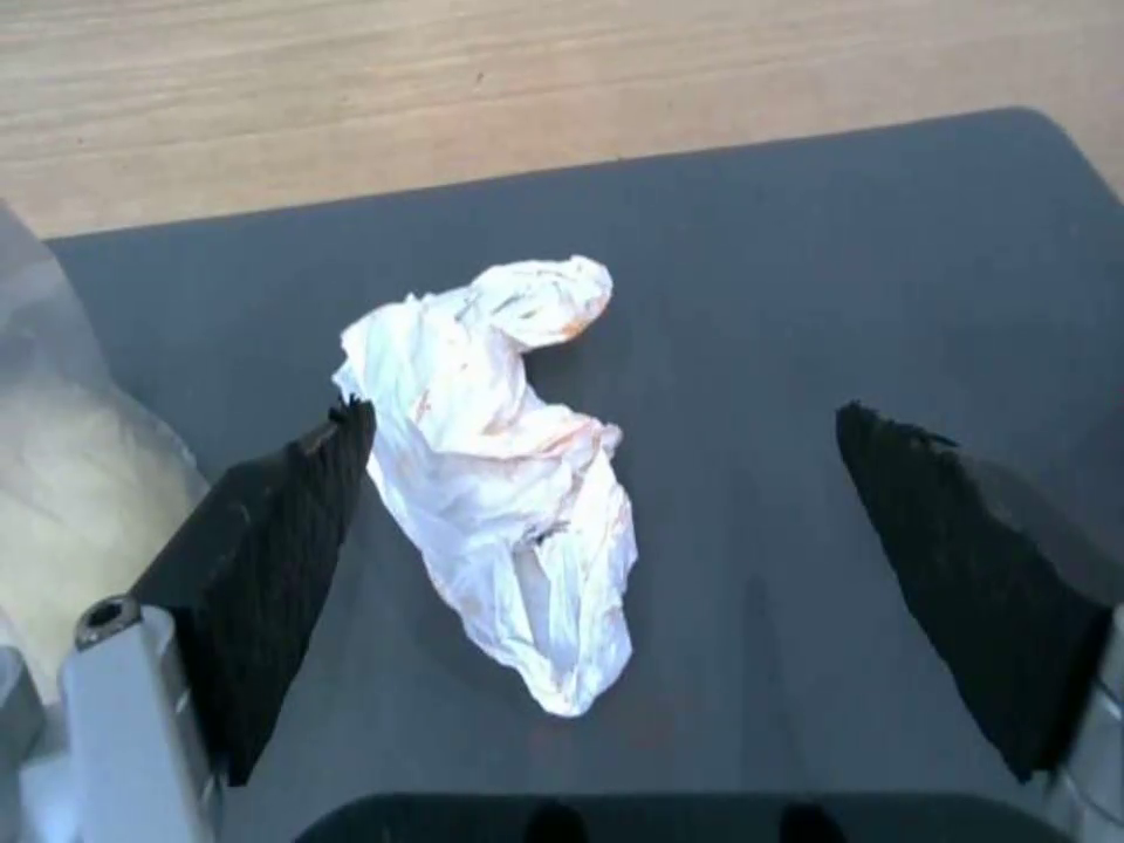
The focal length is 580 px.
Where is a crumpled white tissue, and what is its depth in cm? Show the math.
Location: (505, 467)
Endpoints: (384, 504), (620, 482)
Size in the image = sqrt((620 - 384)^2 + (504 - 482)^2) = 237 px
Physical size: about 5.4 cm
Depth = focal length * physical size / size in the image = 580 * 5.4 / 237 = 13.2 cm
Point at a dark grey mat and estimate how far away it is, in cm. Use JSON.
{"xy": [820, 293], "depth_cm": 18.7}
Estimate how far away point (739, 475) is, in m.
0.158
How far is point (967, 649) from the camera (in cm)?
8.6
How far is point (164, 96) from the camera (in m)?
0.227
